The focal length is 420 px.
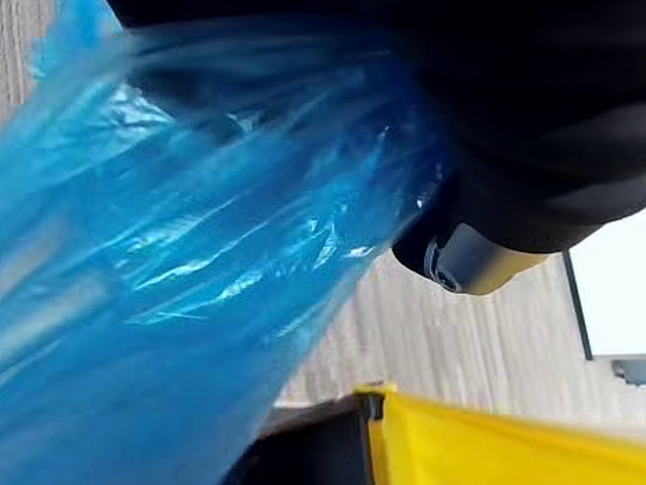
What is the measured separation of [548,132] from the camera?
0.06 m

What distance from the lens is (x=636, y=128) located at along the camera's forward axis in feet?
0.18

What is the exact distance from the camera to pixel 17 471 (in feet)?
0.45

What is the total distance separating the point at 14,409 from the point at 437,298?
3.339 ft

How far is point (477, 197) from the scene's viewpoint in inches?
3.37

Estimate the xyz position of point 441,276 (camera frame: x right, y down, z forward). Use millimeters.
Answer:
(34, 10, 116)

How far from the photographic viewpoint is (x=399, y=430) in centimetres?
39.0

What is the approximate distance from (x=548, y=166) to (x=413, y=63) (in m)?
0.03

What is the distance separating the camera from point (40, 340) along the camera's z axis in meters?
0.13

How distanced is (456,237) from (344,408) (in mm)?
378

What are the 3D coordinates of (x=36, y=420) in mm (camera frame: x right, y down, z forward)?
(-84, 52, 135)

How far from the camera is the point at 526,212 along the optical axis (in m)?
0.08

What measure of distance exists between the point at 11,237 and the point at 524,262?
0.508 ft

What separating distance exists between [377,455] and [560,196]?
1.295ft

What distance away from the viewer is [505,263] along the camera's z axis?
0.10 meters

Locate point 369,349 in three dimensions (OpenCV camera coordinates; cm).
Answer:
(10.0, 22.8, 89.5)

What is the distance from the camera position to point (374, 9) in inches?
2.46

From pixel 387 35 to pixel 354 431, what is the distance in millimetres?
417

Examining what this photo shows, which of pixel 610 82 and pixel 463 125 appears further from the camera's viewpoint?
pixel 463 125

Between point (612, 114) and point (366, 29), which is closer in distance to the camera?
point (612, 114)
